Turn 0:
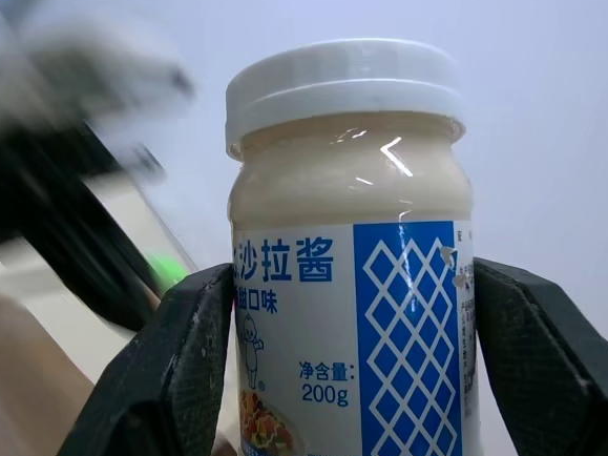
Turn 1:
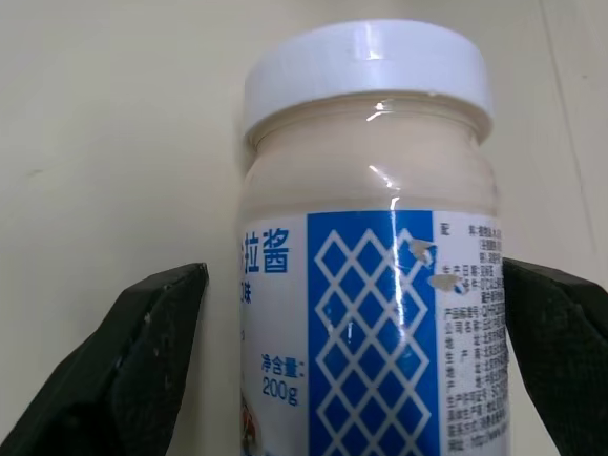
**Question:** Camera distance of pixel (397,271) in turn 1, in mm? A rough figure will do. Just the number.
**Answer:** 70

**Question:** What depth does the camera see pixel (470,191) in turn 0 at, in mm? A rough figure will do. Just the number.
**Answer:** 88

